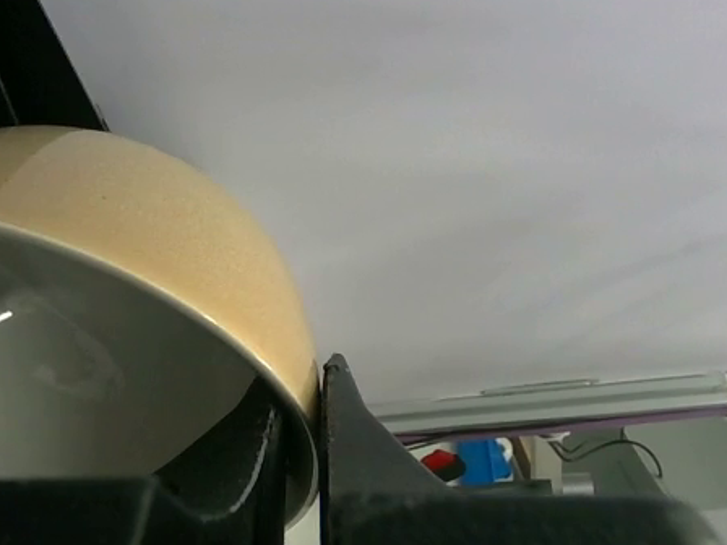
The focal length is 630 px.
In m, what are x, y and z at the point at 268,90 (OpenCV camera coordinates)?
(-0.060, -0.115, 0.401)

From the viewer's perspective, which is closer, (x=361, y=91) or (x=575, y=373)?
(x=361, y=91)

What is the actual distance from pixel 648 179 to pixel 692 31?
103 millimetres

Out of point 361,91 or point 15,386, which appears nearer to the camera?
point 15,386

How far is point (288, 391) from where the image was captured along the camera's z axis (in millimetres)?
112

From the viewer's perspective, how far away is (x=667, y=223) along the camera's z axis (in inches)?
18.46

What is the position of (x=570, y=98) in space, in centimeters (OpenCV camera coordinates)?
(12.8, -10.8, 40.0)

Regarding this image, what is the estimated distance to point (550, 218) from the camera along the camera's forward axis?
0.468 metres

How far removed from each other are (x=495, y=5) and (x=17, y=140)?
1.019 ft

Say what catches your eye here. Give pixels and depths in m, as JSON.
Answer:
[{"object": "bowl", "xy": [104, 208], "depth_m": 0.104}]

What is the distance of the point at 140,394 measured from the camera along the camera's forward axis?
0.167 meters

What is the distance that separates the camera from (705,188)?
44.7cm

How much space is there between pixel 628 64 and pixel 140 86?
299 millimetres

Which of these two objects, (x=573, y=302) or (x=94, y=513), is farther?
(x=573, y=302)

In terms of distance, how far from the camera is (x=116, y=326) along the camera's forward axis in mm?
166

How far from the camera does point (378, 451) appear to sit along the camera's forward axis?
0.288 feet

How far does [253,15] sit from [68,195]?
297mm

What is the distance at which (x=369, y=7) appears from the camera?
0.364m
